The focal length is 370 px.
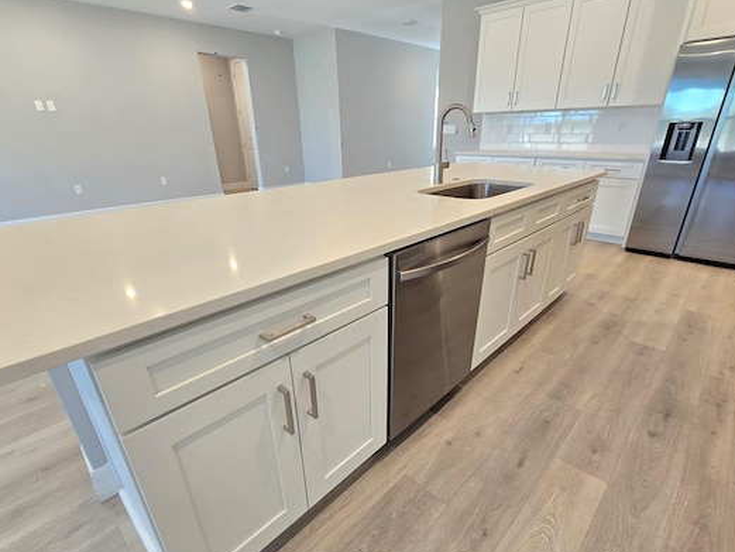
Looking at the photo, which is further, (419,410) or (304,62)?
(304,62)

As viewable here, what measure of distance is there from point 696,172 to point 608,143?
993mm

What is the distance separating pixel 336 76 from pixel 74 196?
434 centimetres

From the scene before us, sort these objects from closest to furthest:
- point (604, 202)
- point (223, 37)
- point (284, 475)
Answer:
1. point (284, 475)
2. point (604, 202)
3. point (223, 37)

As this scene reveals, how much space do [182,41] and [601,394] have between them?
22.3 feet

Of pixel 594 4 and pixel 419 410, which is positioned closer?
pixel 419 410

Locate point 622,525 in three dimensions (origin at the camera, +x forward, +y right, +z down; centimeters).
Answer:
(112, 83, 81)

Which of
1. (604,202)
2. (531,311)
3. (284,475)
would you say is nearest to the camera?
(284,475)

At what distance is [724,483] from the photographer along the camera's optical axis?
49.2 inches

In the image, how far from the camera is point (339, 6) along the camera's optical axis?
16.7ft

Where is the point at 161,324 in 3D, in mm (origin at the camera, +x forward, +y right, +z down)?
(635, -356, 86)

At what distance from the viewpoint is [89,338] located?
0.57 metres

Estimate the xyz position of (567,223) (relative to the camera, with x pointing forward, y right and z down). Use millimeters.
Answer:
(2227, 1214, -305)

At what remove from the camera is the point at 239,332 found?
78 centimetres

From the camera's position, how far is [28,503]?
1.26 meters

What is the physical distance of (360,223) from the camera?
1.22 meters

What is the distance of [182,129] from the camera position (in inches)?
231

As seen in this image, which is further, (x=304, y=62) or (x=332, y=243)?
(x=304, y=62)

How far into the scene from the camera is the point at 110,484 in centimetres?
127

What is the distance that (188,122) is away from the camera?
232 inches

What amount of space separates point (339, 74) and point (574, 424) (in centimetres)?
644

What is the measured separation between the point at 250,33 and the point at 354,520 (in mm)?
7233

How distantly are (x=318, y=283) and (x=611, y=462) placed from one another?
135cm
